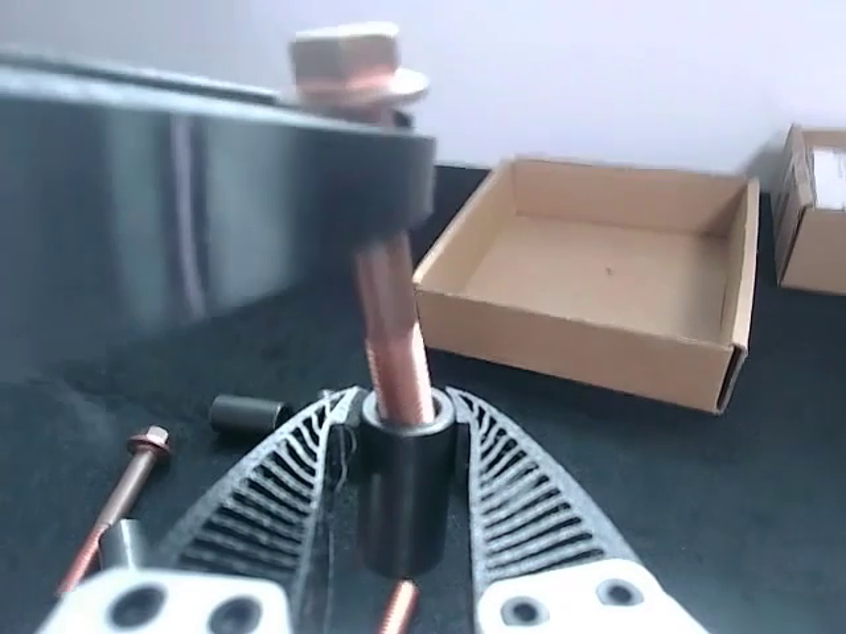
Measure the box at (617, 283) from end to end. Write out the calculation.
Actual size ≈ 15.2 cm
Edge pixels: (420, 264), (751, 297)
Size in the image = √((751 - 420)² + (297 - 264)²) = 333 px
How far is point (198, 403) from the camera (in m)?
0.304
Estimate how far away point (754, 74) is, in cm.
37.7
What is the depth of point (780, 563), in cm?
21.7
